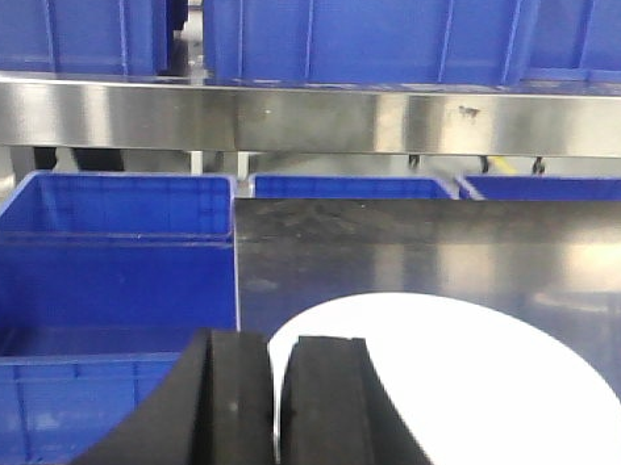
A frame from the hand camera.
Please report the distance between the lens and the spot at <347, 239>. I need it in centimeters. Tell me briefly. Along the camera's viewing axis, the spot at <347, 239> is 55.1 cm out.
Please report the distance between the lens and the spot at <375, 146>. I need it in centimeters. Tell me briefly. Along the camera's viewing axis, the spot at <375, 146> is 62.1 cm out.
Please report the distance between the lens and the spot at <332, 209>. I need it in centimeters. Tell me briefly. Along the camera's viewing axis, the spot at <332, 209> is 60.5 cm out.
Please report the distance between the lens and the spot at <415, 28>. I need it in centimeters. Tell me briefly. Along the camera's viewing axis, the spot at <415, 28> is 65.2 cm out.
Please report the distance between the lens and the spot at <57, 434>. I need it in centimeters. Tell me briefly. Along the camera's viewing axis, the spot at <57, 434> is 81.1 cm out.
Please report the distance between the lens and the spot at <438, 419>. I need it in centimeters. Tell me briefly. Along the camera's viewing axis, the spot at <438, 419> is 35.1 cm out.
